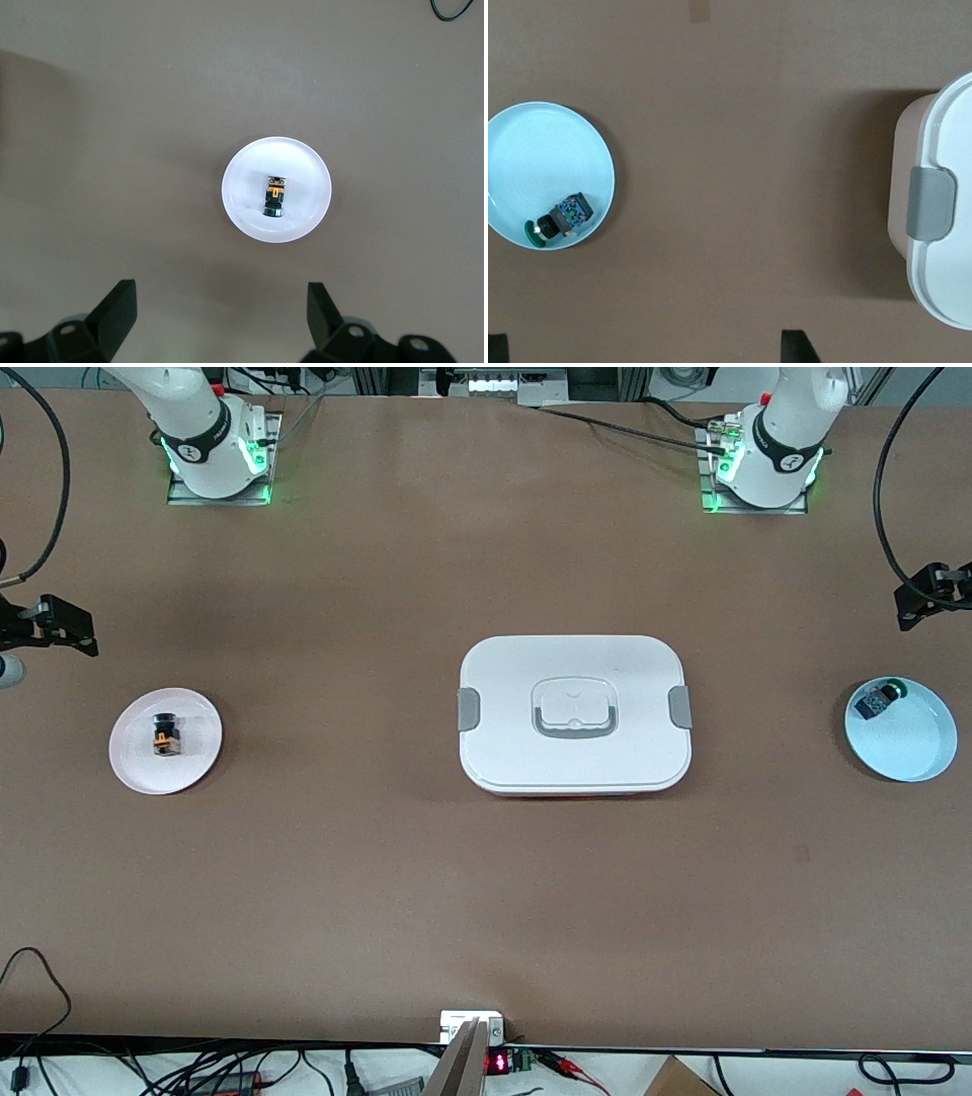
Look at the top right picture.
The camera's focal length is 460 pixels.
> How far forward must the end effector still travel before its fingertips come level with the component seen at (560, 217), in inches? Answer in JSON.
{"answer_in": 15.4}
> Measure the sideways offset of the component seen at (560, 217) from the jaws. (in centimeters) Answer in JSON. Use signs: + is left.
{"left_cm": 13.2}
